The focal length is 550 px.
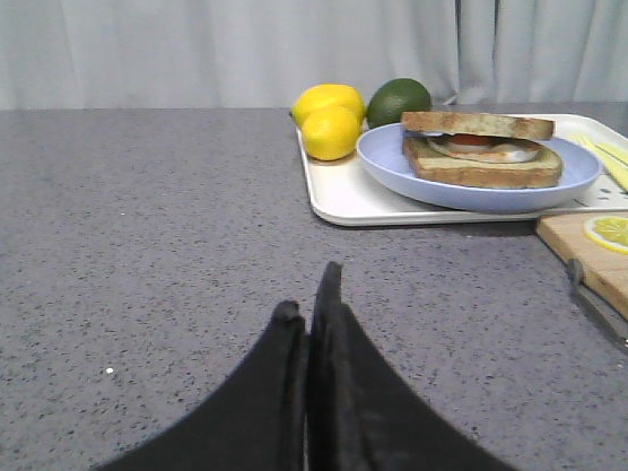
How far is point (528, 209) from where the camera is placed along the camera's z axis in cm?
46.2

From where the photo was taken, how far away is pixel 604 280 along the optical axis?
1.265 feet

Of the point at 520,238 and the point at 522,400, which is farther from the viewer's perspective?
the point at 520,238

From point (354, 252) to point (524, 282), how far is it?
0.13m

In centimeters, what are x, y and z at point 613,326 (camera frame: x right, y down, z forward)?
(19.2, 5.8, 35.8)

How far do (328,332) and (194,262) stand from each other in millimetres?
329

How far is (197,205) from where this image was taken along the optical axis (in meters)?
0.51

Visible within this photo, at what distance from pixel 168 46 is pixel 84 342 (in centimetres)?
49.1

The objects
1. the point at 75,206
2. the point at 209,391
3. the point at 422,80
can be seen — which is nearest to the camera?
the point at 209,391

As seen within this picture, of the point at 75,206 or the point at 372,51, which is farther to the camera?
the point at 372,51

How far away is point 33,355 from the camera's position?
0.33 metres

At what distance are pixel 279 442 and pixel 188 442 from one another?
1.1 cm

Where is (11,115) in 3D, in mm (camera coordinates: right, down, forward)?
(-393, -156, 726)

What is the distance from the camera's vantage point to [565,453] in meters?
0.28

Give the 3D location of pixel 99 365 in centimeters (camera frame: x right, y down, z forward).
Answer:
(-12.3, 7.5, 32.5)

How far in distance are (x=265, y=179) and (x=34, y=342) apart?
0.28 meters

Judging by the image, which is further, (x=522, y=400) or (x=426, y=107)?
(x=426, y=107)

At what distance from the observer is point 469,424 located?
29.7 cm

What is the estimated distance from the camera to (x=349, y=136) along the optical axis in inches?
22.97

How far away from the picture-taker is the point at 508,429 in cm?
29.4

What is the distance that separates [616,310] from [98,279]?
14.02 inches

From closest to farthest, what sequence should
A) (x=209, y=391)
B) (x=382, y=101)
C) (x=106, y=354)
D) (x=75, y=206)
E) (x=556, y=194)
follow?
(x=209, y=391)
(x=106, y=354)
(x=556, y=194)
(x=75, y=206)
(x=382, y=101)

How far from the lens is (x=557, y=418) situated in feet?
0.99
